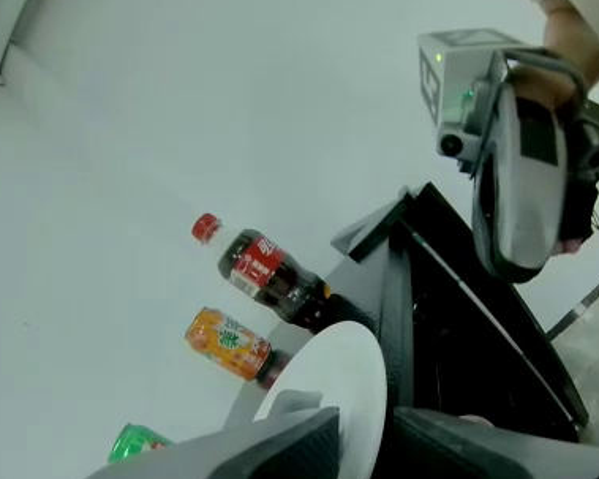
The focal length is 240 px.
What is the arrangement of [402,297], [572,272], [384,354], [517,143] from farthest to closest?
1. [572,272]
2. [402,297]
3. [384,354]
4. [517,143]

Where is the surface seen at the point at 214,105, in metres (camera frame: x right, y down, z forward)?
(-0.227, -0.348, 0.613)

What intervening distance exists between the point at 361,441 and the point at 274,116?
659mm

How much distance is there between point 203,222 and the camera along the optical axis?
0.25m

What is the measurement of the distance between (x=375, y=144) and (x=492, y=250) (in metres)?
0.55

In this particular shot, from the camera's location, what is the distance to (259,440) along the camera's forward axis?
58mm

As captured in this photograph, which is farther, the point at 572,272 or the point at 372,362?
the point at 572,272

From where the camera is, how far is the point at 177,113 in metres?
0.63

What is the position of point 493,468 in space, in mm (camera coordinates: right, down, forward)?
(44, 54, 27)

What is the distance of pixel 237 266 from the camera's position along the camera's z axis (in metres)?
0.23

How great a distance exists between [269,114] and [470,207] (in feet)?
1.88

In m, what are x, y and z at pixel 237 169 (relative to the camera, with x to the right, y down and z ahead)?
(-0.160, -0.180, 0.641)

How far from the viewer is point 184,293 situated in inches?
21.42

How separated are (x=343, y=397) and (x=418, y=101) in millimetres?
663

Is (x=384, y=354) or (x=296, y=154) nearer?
(x=384, y=354)

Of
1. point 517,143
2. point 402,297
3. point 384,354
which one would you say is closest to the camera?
point 517,143

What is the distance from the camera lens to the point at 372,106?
555mm

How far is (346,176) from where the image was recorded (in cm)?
60.1

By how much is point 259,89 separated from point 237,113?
0.258 feet

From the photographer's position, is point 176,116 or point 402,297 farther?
point 176,116

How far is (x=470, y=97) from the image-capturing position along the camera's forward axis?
0.12m

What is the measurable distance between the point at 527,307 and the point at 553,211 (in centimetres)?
35.4

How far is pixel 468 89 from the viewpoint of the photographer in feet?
0.40
